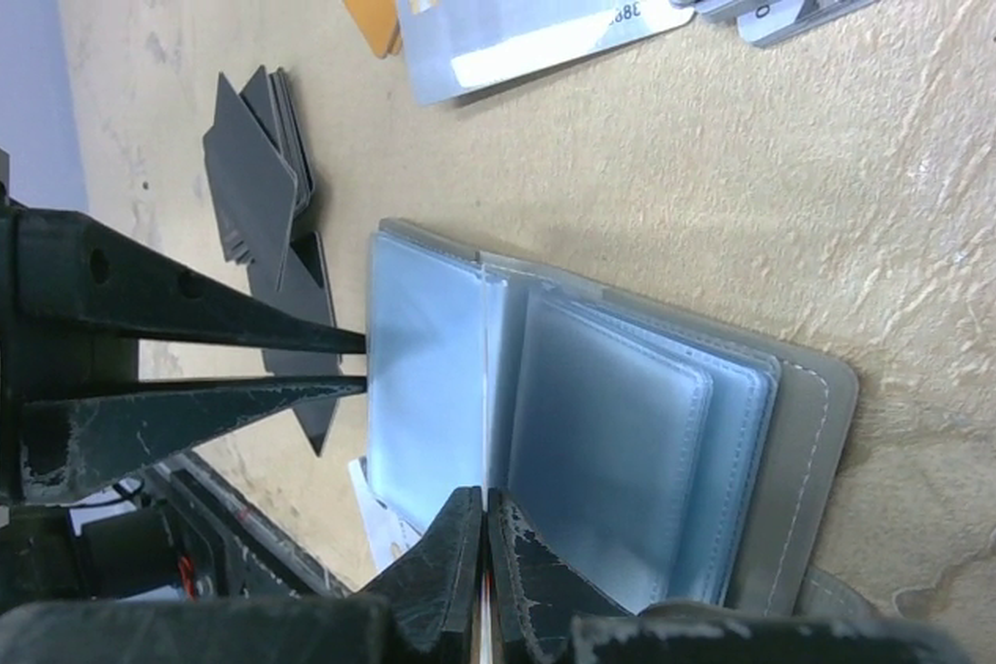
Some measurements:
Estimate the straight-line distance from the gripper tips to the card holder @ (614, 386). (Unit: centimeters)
3.9 cm.
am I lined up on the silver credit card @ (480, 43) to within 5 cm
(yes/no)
No.
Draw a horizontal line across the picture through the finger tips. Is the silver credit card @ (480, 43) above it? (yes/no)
Yes.
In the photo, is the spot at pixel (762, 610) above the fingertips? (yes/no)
No.
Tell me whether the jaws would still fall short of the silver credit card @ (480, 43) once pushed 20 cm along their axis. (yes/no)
No.
